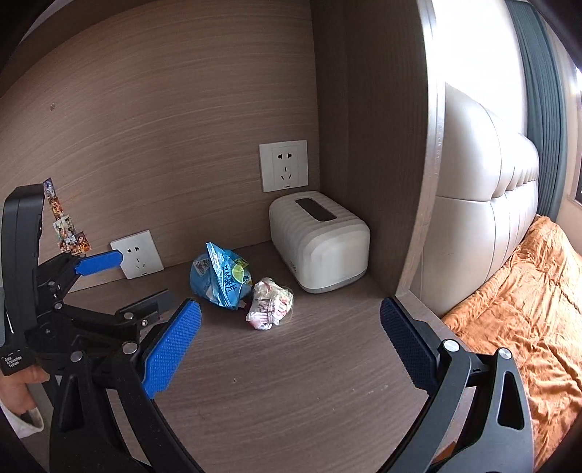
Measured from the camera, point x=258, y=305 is 25 cm away.
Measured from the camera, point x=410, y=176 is 21 cm away.
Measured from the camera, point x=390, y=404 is 16 cm away.
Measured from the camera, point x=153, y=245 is 34 cm away.
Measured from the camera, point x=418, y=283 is 46 cm away.
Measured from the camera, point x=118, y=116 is 22 cm away.
